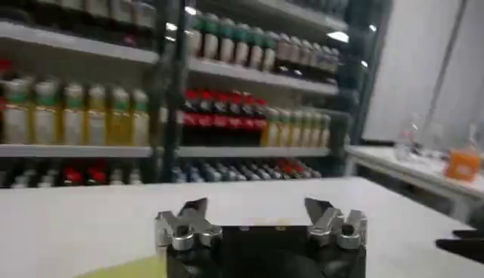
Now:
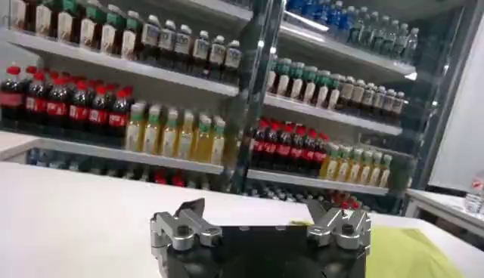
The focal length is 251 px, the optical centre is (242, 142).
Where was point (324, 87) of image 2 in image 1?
[258, 47]
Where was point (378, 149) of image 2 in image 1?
[317, 110]
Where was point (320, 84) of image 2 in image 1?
[253, 44]
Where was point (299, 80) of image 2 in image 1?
[228, 40]
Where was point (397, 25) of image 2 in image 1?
out of view
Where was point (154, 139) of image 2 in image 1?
[53, 125]
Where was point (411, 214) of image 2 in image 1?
[351, 171]
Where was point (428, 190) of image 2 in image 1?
[362, 144]
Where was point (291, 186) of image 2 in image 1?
[232, 159]
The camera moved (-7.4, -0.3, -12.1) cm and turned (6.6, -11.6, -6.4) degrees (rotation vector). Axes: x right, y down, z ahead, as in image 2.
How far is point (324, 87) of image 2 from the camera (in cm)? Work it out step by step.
Same point in image 1: (258, 47)
Lens distortion: small
Without the rotation = (258, 47) rotated by (-6.6, 11.6, 6.4) degrees = (318, 81)
Shift in x = 318 − 324 = -6 px, too small to triangulate
Estimated depth ≈ 126.5 cm
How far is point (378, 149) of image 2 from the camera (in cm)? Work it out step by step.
Same point in image 1: (317, 110)
Lens distortion: small
Without the rotation = (317, 110) rotated by (-6.6, 11.6, 6.4) degrees = (378, 150)
Shift in y = 150 − 149 = 1 px, too small to triangulate
Estimated depth ≈ 156.7 cm
